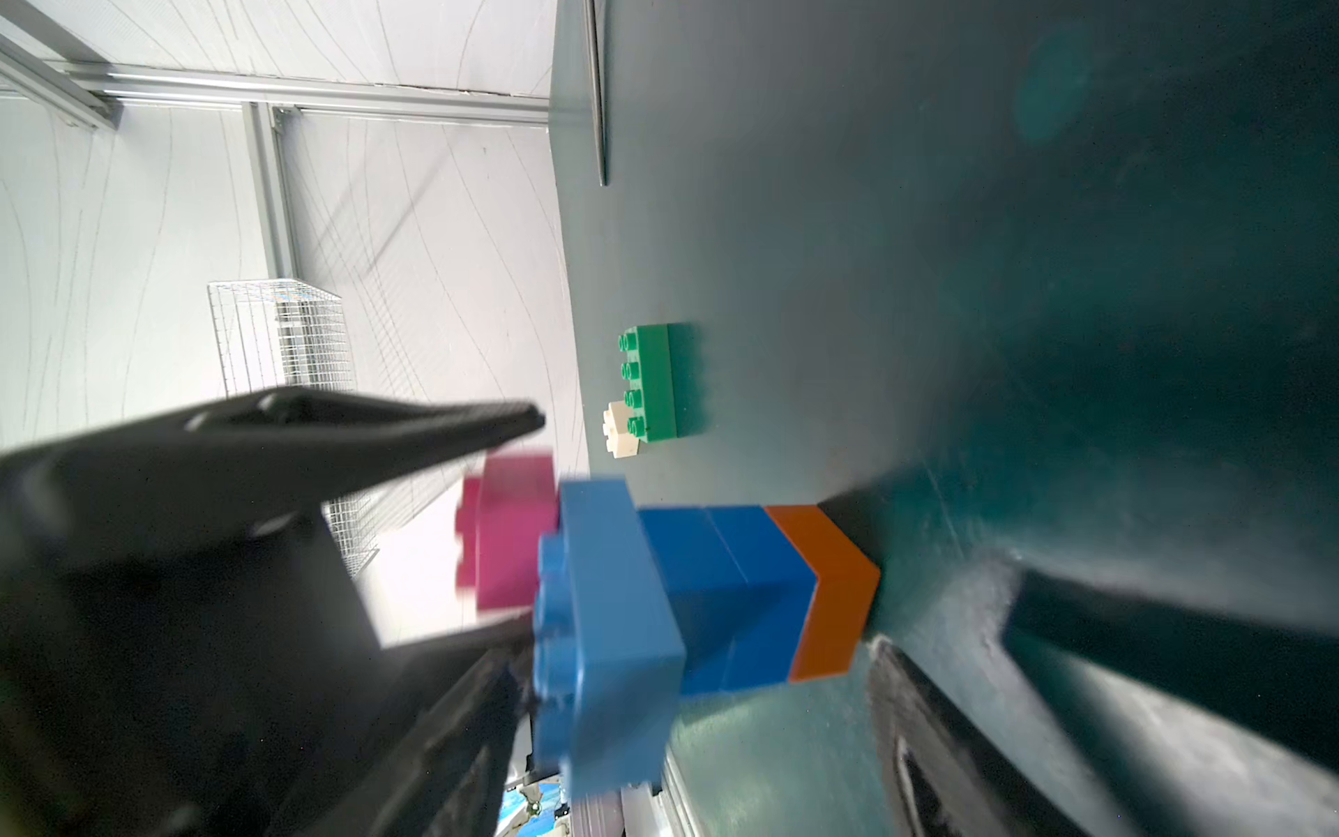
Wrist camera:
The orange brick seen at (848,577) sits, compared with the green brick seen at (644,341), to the right in the photo.
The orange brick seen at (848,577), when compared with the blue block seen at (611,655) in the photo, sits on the right.
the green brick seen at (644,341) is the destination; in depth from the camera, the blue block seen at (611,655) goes farther
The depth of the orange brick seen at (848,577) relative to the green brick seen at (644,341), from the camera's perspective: closer.
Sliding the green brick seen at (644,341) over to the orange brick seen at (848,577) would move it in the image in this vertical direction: down.
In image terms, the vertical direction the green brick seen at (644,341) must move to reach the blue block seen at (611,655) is down.
